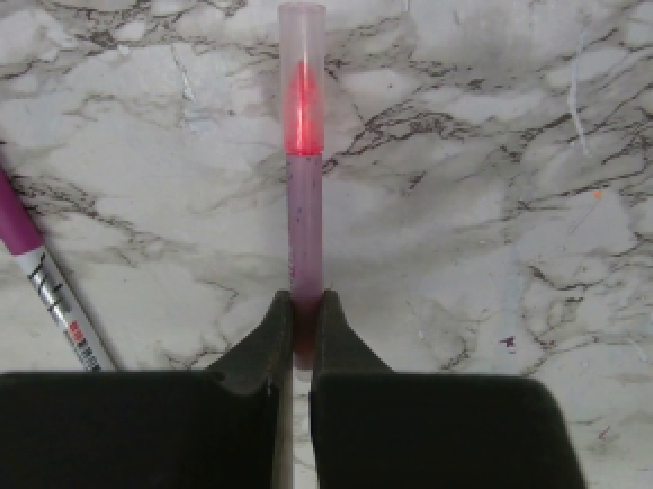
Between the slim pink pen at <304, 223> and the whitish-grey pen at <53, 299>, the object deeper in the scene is the whitish-grey pen.
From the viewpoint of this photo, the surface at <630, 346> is seven inches away.
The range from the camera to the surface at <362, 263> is six inches.
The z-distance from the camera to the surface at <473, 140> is five inches.
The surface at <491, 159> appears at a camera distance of six inches.
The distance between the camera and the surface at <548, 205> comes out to six inches.
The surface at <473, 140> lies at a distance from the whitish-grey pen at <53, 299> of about seven inches.
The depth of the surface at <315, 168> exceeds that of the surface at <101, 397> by three inches.
